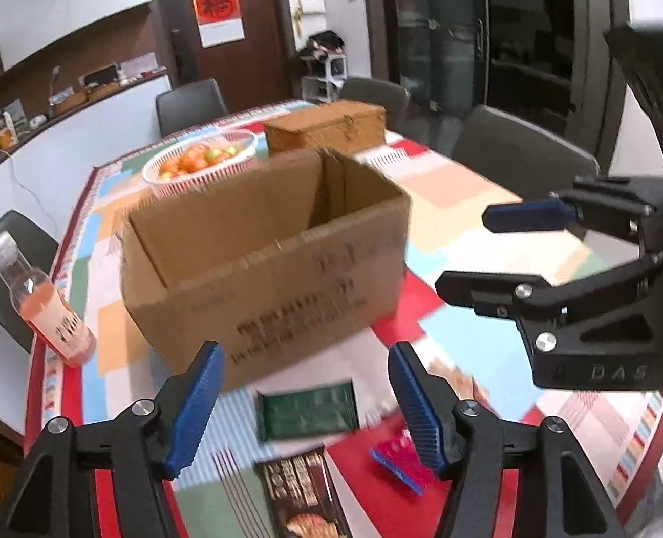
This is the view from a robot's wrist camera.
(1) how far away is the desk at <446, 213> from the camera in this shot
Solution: 49.1 cm.
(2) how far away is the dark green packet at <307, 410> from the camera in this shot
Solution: 26.5 cm.
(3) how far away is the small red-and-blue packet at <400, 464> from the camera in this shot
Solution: 20.9 cm.
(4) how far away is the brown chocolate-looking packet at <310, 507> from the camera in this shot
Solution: 19.3 cm.
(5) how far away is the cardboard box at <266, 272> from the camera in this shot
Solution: 21.3 cm.
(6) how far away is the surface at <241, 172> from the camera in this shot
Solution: 30.9 cm.
